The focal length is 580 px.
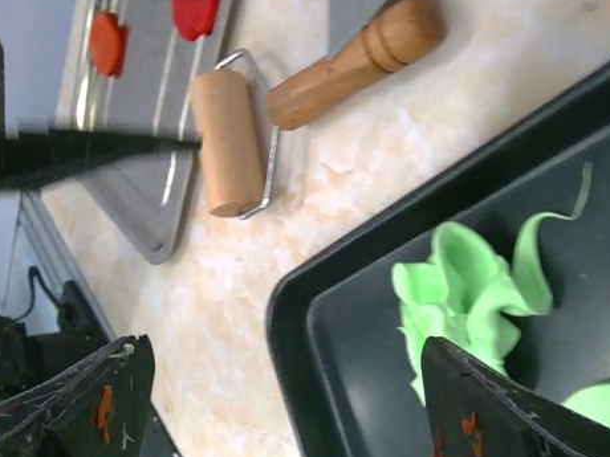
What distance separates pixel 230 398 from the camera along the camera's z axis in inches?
17.33

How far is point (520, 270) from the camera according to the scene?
0.836ft

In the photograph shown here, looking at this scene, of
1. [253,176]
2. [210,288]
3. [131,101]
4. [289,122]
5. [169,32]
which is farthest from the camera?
[131,101]

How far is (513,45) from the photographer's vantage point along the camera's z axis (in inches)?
10.57

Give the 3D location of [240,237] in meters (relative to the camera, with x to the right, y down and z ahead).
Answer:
(-0.048, 0.007, 0.427)

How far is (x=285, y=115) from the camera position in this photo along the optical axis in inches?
13.74

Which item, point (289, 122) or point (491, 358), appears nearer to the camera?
point (491, 358)

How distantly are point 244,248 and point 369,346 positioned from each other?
0.438 feet

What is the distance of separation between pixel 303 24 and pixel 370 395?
0.771ft

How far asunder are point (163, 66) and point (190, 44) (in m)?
0.045

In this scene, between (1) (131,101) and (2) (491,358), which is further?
(1) (131,101)

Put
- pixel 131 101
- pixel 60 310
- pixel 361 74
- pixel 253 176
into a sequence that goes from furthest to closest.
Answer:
1. pixel 60 310
2. pixel 131 101
3. pixel 253 176
4. pixel 361 74

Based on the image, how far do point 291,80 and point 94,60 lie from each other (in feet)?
1.111

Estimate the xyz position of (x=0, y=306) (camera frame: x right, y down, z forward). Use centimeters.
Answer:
(-48.3, 12.4, 89.4)

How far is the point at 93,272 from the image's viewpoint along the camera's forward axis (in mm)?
638

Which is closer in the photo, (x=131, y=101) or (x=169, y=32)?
(x=169, y=32)

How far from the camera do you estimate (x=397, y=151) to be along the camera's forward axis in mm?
318

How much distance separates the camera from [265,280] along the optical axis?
406mm

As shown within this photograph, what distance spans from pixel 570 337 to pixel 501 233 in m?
0.056

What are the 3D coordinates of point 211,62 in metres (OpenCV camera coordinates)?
(-0.071, -0.126, 0.446)

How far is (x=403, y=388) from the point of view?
1.031ft

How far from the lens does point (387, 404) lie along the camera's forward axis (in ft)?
1.059

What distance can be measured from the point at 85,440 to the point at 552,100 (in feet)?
0.687
